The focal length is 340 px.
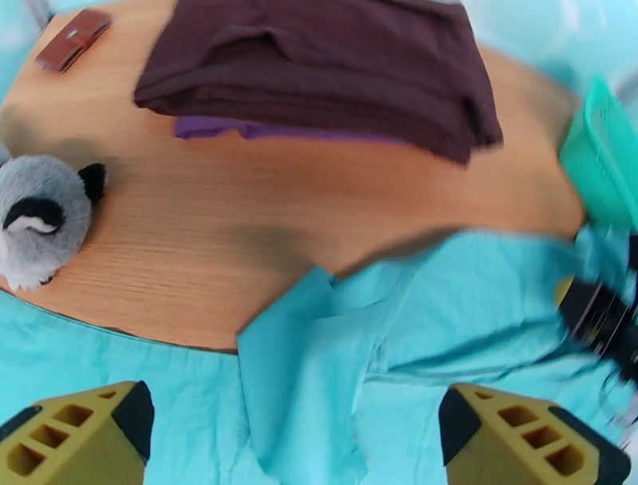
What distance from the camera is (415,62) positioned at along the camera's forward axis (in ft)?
0.87

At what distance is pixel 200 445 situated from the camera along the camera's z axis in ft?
0.77

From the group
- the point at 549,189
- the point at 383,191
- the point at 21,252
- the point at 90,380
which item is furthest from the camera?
the point at 549,189

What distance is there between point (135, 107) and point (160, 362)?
253 millimetres

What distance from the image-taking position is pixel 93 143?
284 mm

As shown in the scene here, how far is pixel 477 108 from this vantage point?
24.6 centimetres

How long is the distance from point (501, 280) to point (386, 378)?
159mm

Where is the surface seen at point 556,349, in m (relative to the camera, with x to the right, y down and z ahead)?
(0.302, 0.123, 0.285)

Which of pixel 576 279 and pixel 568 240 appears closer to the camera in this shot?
pixel 576 279

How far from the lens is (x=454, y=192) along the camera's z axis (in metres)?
0.32

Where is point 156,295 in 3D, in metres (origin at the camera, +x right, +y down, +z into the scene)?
(-0.120, 0.043, 0.261)

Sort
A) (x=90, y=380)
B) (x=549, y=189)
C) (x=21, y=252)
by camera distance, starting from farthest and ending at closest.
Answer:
1. (x=549, y=189)
2. (x=90, y=380)
3. (x=21, y=252)

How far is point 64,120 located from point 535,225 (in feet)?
1.86

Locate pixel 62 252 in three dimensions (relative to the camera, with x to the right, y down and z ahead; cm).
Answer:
(-18.3, 0.6, 20.8)

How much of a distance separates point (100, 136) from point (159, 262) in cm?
15.6

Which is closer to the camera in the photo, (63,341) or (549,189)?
(63,341)

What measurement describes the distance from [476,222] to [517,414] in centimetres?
29.1

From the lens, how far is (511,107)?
37.1 cm

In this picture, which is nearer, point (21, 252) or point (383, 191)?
point (21, 252)

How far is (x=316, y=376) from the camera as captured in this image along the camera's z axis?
255 mm

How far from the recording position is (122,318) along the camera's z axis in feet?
0.83

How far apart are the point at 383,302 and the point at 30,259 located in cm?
28.9

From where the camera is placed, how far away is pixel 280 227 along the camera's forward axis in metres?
0.29
